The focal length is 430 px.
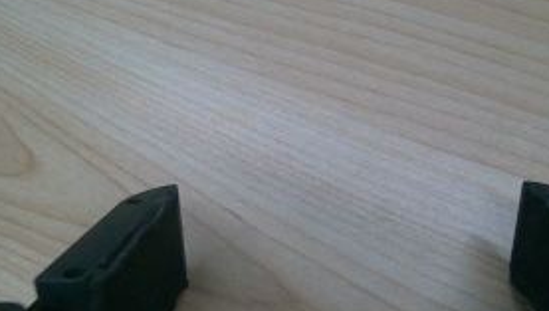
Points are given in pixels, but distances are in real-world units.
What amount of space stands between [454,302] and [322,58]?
0.082m

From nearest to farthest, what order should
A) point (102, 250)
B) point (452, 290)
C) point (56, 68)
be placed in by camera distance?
point (102, 250) < point (452, 290) < point (56, 68)

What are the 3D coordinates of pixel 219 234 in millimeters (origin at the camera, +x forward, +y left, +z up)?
(109, 14, -20)

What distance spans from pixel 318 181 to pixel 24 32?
113 millimetres

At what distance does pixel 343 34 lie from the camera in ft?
0.470

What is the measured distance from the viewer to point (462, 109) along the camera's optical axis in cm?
12.4

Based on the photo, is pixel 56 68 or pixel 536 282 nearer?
pixel 536 282

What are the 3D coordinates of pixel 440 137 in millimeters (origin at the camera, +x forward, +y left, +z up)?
(119, -48, 5)

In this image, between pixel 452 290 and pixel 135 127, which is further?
pixel 135 127

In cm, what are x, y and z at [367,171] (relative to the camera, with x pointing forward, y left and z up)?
(11.5, -2.6, -0.4)

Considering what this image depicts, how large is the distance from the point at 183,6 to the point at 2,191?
3.20 inches

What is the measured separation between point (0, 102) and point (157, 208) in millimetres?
87

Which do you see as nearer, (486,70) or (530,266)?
(530,266)

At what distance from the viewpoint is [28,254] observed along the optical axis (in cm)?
11.0

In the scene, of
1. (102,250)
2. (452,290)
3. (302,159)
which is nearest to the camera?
(102,250)

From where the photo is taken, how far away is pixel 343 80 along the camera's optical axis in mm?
133

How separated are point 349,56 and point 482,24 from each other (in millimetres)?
48

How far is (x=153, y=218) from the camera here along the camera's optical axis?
7.8cm

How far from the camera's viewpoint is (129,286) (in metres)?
0.067

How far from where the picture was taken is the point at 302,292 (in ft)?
0.327

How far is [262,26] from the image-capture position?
0.147 meters

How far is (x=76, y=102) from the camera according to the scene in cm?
13.5
